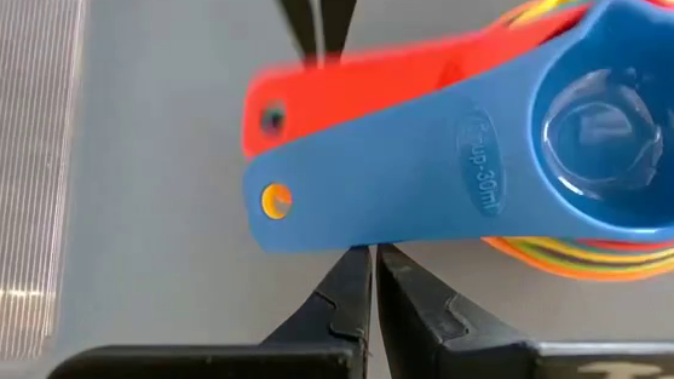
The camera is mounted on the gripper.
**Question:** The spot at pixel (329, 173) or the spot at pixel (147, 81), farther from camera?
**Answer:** Farther: the spot at pixel (147, 81)

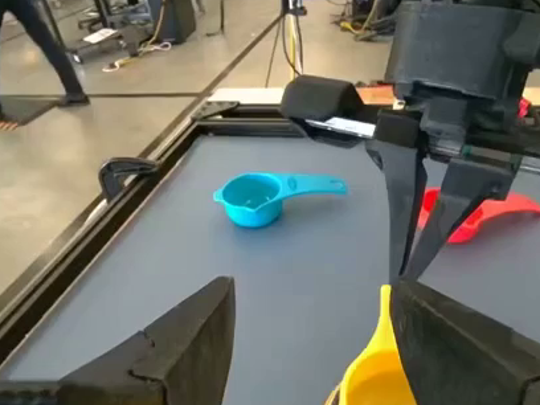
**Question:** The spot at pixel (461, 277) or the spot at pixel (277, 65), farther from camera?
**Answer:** Farther: the spot at pixel (277, 65)

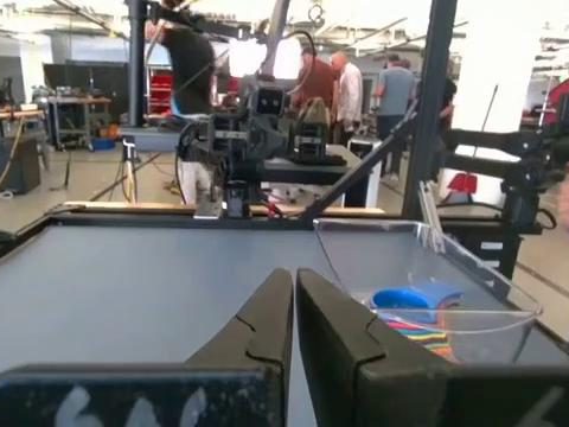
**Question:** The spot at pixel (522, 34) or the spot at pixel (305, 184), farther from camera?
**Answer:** Farther: the spot at pixel (522, 34)

